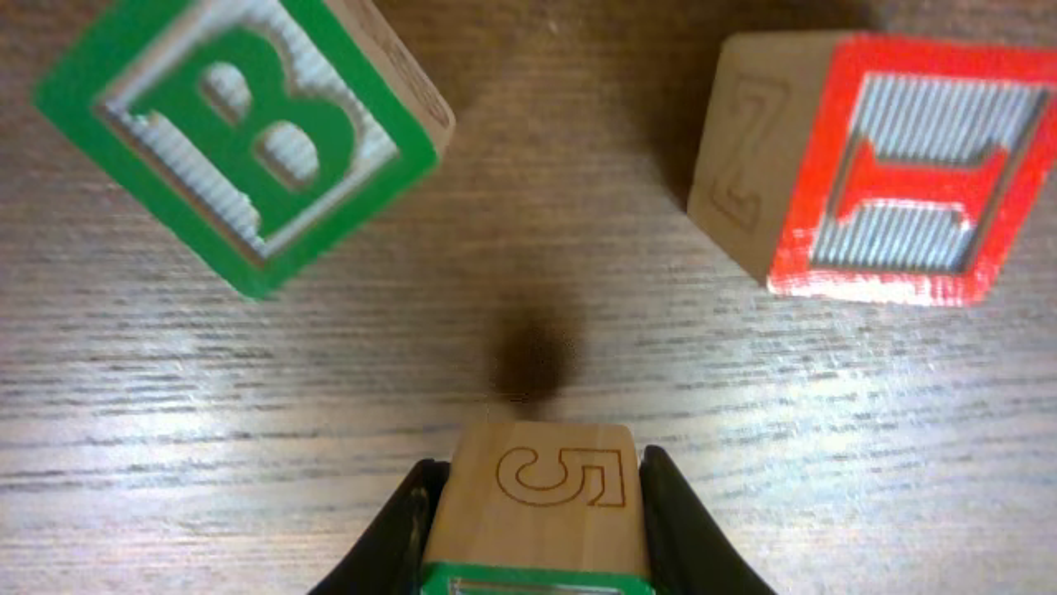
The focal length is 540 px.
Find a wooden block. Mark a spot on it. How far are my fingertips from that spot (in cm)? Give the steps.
Where the fingertips would meet: at (523, 488), depth ≈ 9.5 cm
Wooden block: at (879, 142), depth ≈ 5.9 cm
Forward = object depth − fingertip depth = 5.9 − 9.5 = -3.6 cm
Right of the fingertips ≈ 4.0 cm
Down from the fingertips ≈ -5.1 cm
Straight-line distance = √(forward² + right² + down²) = √((-3.6)² + 4.0² + (-5.1)²) = 7.4 cm
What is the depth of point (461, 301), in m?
0.098
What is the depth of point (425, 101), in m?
0.066
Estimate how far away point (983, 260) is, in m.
0.066
